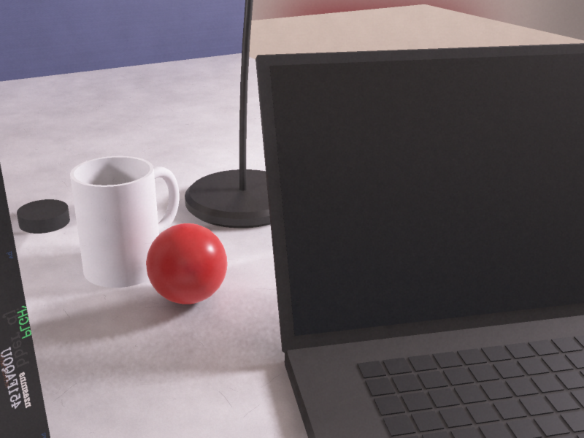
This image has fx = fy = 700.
**Determine the additional camera distance of the cap at [43, 216] over the mug at [119, 217].**
0.12 m.

**Estimate, in the real 3D scene, the distance from the ball at [186, 263] to the cap at [43, 216].**
0.23 m.

**Looking at this photo, what's the depth of the ball at [186, 263]?**
0.55 m.

**Checking: how far is pixel [346, 252] from the mug at [119, 217]?**
0.19 m.

**Please determine whether pixel [215, 366] is closer to the camera than pixel [12, 418]. Return a boolean.**
False

**Need the closer of pixel [537, 325] and pixel [181, 80] to the camera.**
Pixel [537, 325].

**Can you estimate how far pixel [12, 418] is from pixel [181, 80]?**
0.90 m.

**distance from camera to pixel [346, 252]?**
0.53 m.

